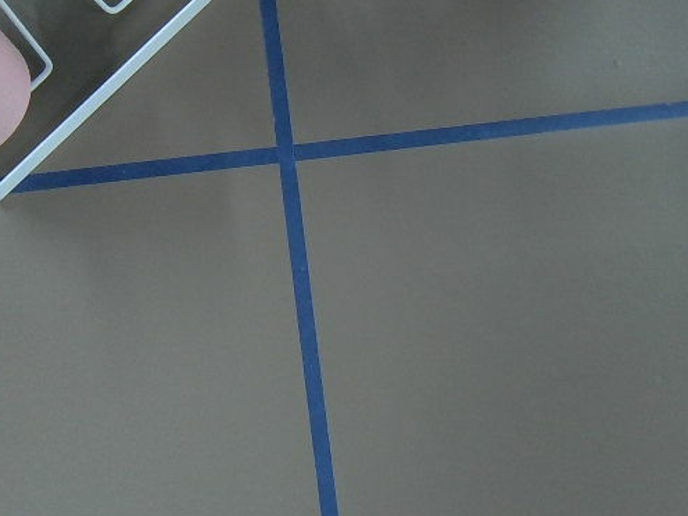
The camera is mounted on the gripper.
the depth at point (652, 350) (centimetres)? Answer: About 38.5 centimetres.
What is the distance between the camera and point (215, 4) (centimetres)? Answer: About 38.9 centimetres.
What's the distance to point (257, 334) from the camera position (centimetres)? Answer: About 37.5 centimetres.
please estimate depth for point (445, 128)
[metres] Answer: About 0.390 metres.
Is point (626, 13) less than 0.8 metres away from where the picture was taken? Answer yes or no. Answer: Yes.
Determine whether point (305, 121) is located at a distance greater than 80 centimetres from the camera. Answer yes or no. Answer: No.
